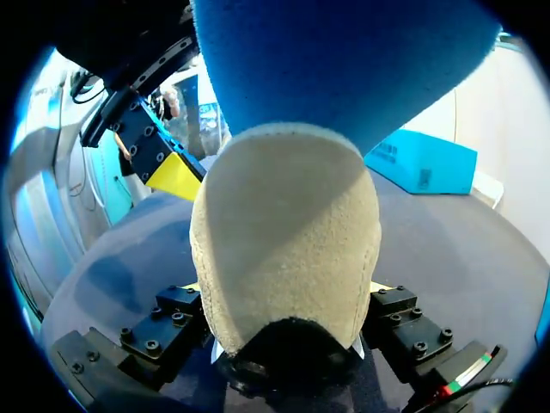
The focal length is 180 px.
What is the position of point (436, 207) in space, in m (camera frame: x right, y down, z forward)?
(0.304, -0.008, 0.278)

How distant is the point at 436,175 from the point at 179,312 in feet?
1.629

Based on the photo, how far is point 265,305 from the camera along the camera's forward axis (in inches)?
2.10

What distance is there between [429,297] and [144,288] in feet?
0.937

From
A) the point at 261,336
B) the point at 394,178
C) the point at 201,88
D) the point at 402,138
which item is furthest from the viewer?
the point at 201,88

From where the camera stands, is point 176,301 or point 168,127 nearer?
point 176,301

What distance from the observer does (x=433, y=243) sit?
0.613 feet

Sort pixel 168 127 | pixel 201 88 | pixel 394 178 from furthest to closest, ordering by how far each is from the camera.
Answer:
pixel 168 127 → pixel 201 88 → pixel 394 178

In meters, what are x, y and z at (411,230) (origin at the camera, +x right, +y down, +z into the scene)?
(0.181, 0.027, 0.218)

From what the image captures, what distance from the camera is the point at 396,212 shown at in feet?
0.883

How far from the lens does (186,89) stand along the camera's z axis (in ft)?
5.354

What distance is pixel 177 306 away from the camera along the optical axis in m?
0.062

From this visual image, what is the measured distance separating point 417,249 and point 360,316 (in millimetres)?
181

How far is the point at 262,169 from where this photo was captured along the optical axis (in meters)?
0.051

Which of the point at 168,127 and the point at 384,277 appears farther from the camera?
the point at 168,127

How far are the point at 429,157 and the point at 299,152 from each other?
410mm

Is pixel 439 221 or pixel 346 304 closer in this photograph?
pixel 346 304

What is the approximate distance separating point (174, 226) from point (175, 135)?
2.330 m

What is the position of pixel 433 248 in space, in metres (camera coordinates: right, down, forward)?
(0.193, 0.048, 0.178)

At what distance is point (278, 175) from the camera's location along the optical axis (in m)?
0.051

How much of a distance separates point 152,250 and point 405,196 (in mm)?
462

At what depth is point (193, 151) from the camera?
1.983 metres

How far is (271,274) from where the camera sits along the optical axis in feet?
0.174
